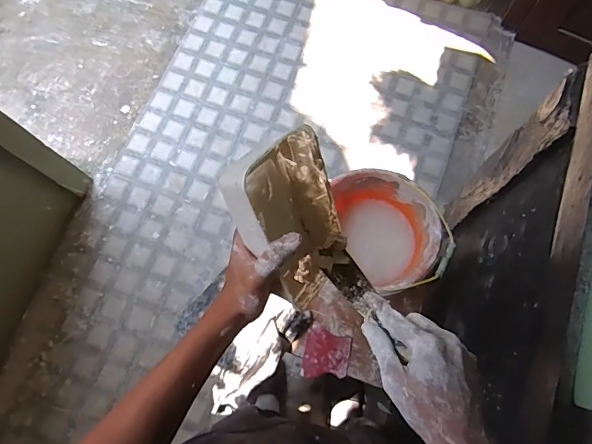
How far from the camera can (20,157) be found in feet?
4.241

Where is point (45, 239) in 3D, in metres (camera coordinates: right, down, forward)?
(-0.842, 0.058, 1.480)

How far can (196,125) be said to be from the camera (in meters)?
1.667

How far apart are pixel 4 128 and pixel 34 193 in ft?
0.810

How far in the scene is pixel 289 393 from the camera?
53.93 inches

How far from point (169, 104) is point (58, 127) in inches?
16.68

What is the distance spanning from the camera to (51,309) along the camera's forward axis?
1463 millimetres

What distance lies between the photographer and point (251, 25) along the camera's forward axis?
69.53 inches

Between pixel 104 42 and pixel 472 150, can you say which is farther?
pixel 104 42

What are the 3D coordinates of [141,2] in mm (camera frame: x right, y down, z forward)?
(-650, -928, 1835)

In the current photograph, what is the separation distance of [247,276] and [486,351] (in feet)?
2.103

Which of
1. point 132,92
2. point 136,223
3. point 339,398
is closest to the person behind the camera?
point 339,398

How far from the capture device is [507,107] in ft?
5.338

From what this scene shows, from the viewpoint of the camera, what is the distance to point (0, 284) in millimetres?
1352

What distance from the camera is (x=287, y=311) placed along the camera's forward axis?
0.980m

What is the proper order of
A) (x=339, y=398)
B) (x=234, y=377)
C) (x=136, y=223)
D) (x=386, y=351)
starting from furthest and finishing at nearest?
1. (x=136, y=223)
2. (x=339, y=398)
3. (x=234, y=377)
4. (x=386, y=351)

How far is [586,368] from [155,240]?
4.410 ft

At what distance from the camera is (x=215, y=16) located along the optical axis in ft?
5.845

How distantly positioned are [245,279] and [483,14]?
1775mm

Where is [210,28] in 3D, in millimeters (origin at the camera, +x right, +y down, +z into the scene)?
(-348, -798, 1776)

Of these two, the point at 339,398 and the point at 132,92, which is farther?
the point at 132,92

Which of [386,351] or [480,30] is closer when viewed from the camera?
[386,351]

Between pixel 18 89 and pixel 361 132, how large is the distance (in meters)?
1.365
